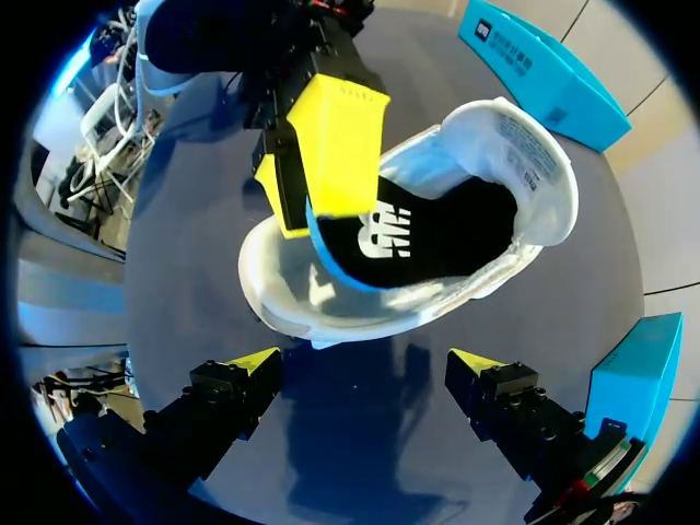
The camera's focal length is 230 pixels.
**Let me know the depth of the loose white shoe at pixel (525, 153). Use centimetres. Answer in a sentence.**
The estimated depth of the loose white shoe at pixel (525, 153) from the camera is 6.8 centimetres.

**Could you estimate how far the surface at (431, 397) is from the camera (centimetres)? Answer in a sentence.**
The surface at (431, 397) is at a depth of 18.3 centimetres.

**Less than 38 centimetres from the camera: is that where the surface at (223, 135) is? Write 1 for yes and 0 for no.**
1

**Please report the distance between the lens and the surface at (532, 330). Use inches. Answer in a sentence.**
The surface at (532, 330) appears at a camera distance of 7.8 inches.

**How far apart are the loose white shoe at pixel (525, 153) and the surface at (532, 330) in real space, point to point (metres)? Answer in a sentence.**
The distance of the loose white shoe at pixel (525, 153) from the surface at (532, 330) is about 0.209 metres.

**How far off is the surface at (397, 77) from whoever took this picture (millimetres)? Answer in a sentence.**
The z-distance from the camera to the surface at (397, 77) is 252 millimetres.

